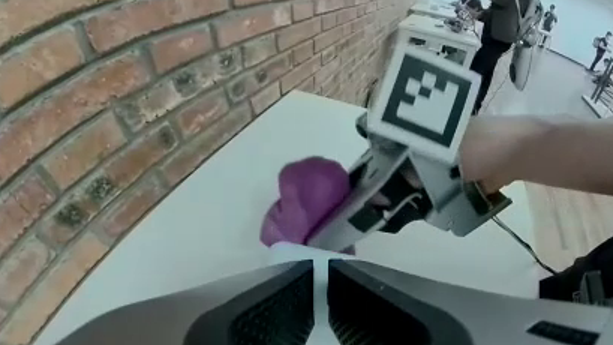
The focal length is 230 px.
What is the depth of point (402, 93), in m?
0.14
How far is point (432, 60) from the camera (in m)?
0.14
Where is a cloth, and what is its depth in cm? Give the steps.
Pixel: (307, 200)
Opposite edges: (261, 240), (335, 162)
Apparent span = √((335 − 261)² + (240 − 162)²) = 108 px
True span ≈ 10.6 cm
Distance from the camera = focal length × true span ÷ apparent span = 230 × 10.6 ÷ 108 = 22.6 cm
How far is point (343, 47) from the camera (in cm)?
89.5
